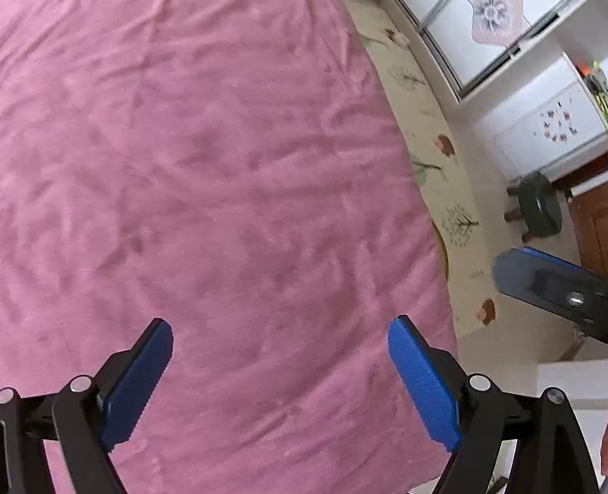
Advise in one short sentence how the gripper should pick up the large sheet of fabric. Pinch a loose fold or an edge of the fabric and lift it gently.
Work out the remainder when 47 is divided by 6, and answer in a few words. 5
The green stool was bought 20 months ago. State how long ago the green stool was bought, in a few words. 20 months ago
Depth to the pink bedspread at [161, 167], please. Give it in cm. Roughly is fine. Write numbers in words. Twenty-eight centimetres.
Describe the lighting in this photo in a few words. Bright, fairly even indoor light
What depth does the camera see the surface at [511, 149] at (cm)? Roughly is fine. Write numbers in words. One hundred twenty-six centimetres.
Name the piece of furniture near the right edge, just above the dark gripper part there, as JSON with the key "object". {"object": "stool"}
